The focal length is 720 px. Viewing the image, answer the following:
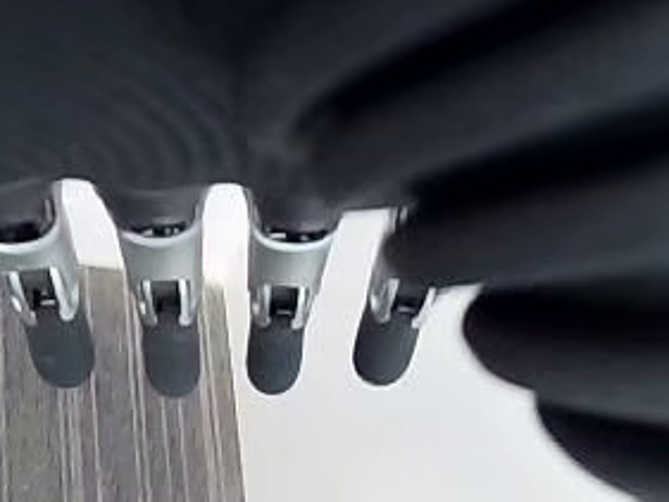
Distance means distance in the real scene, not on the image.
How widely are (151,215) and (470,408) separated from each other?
28.8 cm

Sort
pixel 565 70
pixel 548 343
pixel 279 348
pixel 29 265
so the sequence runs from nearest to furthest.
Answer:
pixel 565 70
pixel 548 343
pixel 29 265
pixel 279 348

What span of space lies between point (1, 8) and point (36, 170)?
25 millimetres

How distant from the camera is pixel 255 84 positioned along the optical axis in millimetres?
74

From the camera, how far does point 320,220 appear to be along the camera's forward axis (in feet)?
0.411

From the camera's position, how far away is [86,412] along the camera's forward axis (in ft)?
1.955

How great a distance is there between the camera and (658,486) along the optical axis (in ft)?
0.277

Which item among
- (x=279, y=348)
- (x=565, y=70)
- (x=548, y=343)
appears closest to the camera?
(x=565, y=70)

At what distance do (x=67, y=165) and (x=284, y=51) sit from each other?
0.034 metres

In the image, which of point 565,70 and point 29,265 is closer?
point 565,70

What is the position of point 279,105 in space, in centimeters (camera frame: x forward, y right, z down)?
(7.6, -0.6, -1.4)

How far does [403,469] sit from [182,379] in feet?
0.925

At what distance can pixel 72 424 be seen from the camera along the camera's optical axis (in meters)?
0.586

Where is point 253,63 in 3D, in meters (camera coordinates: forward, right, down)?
(0.072, -0.008, -0.017)

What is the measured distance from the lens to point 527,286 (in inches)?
3.25

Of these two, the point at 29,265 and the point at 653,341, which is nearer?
the point at 653,341

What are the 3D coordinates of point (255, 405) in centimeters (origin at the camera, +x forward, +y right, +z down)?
(64.5, -7.4, 14.3)

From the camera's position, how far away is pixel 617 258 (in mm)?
70

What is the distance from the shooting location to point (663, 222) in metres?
0.066

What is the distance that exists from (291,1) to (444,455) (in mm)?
359

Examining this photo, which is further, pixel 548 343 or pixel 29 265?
pixel 29 265

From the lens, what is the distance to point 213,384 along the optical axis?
662 mm

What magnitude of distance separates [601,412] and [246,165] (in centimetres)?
5.1
